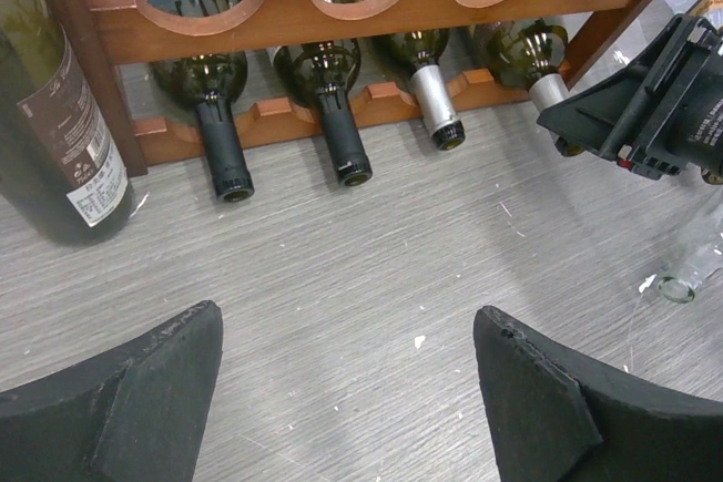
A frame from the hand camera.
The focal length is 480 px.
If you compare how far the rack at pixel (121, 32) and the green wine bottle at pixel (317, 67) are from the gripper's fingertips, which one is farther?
the green wine bottle
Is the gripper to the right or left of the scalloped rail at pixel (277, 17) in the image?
right
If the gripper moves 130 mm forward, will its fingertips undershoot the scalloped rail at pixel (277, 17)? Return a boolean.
true
